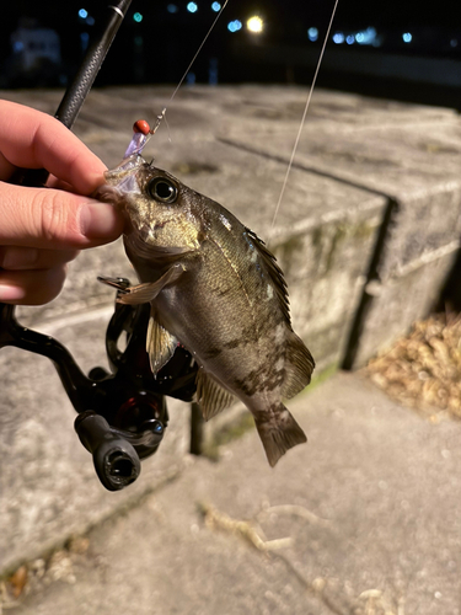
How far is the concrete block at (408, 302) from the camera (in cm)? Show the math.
Opposite edges: (350, 339), (457, 250)
True size ~ 19.0 cm
Apparent size = sqrt((457 - 350)**2 + (339 - 250)**2) = 139 px
Focal length ~ 460 px
Distance = focal length * true size / apparent size = 460 * 19.0 / 139 = 62.9 cm
